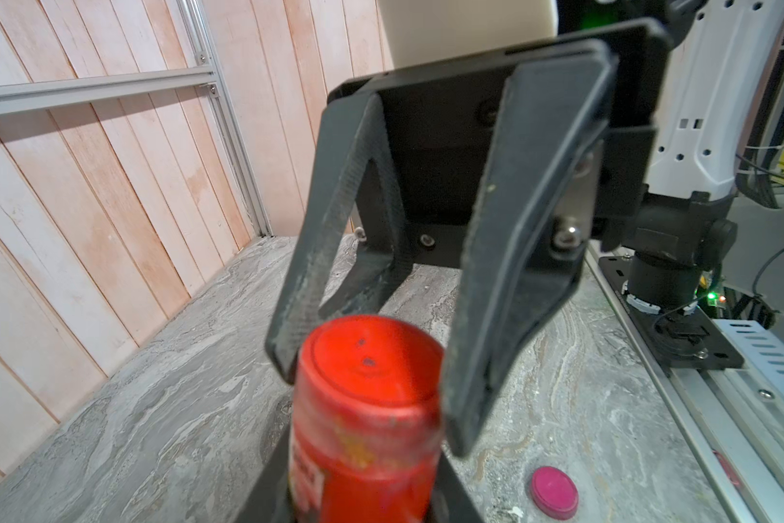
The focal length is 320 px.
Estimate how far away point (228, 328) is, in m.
0.54
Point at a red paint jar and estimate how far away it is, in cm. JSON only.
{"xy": [365, 376], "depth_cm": 6.0}
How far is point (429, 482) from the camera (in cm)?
6.4
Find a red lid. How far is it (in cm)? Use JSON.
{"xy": [554, 492], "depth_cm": 26.2}
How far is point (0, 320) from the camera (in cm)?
39.5
